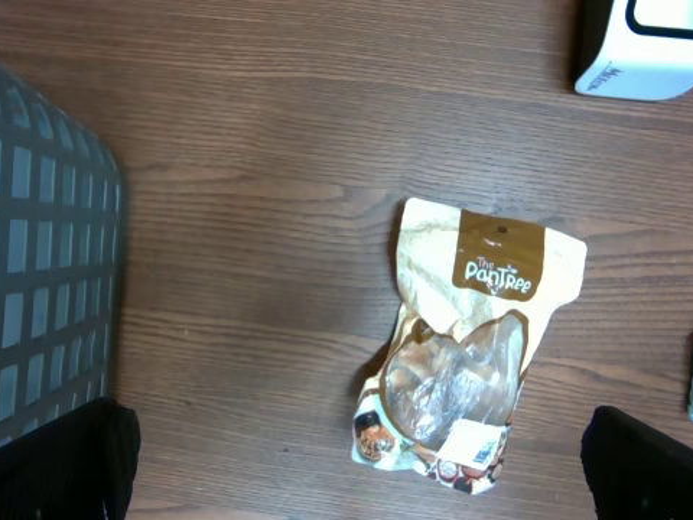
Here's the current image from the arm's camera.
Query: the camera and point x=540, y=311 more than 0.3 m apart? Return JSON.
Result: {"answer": true}
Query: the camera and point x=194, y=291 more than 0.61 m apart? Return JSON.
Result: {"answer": false}
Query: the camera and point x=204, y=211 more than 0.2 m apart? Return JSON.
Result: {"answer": true}
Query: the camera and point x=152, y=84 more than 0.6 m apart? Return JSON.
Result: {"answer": false}
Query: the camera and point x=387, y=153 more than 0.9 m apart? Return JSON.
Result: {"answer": false}
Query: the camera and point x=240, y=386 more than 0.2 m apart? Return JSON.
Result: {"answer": true}
